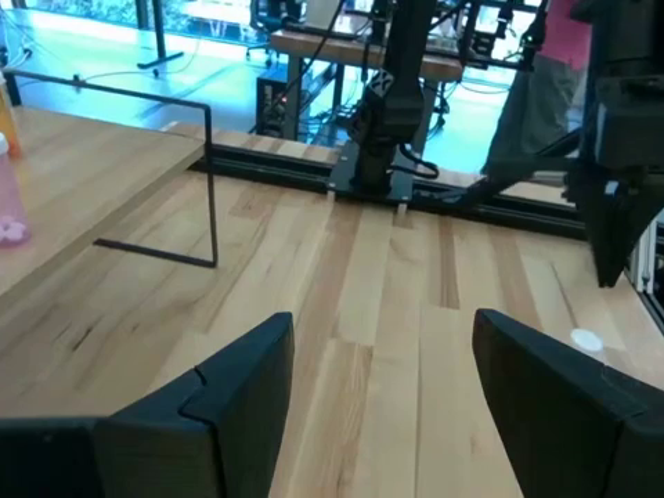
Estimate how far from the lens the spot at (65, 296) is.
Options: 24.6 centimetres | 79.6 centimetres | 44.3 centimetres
44.3 centimetres
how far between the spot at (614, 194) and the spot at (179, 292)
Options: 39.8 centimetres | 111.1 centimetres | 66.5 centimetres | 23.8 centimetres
39.8 centimetres
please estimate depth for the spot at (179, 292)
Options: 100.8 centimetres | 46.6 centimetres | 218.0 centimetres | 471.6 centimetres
46.6 centimetres
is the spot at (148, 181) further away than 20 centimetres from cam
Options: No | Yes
Yes
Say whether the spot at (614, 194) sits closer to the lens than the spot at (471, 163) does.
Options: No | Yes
Yes
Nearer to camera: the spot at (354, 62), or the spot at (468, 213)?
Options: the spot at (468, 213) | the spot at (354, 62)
the spot at (468, 213)
